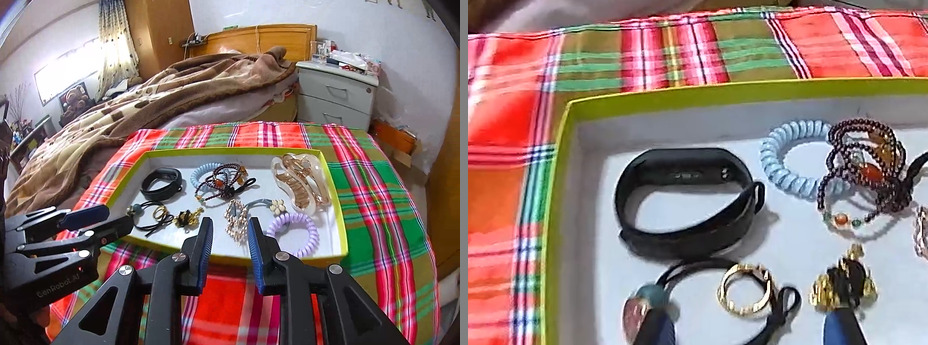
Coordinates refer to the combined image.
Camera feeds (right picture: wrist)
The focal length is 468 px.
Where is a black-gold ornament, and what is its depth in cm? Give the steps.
Location: (845, 287)
Opposite edges: (810, 294), (868, 272)
Apparent span = √((868 - 810)² + (294 - 272)²) = 62 px
True span ≈ 2.4 cm
Distance from the camera = focal length × true span / apparent span = 468 × 2.4 / 62 = 18.1 cm
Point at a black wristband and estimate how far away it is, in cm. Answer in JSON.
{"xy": [686, 204], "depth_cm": 21.5}
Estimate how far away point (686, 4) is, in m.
0.59
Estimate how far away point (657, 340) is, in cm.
10.5
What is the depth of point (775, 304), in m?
0.18
